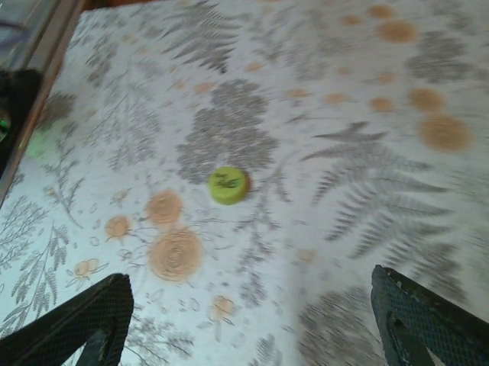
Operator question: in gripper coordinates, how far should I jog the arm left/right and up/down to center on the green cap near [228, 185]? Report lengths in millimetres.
left by 16 millimetres; down by 32 millimetres
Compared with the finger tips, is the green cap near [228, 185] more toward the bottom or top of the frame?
top
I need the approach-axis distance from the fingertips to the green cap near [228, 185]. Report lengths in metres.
about 0.135 metres
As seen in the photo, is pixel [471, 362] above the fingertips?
no
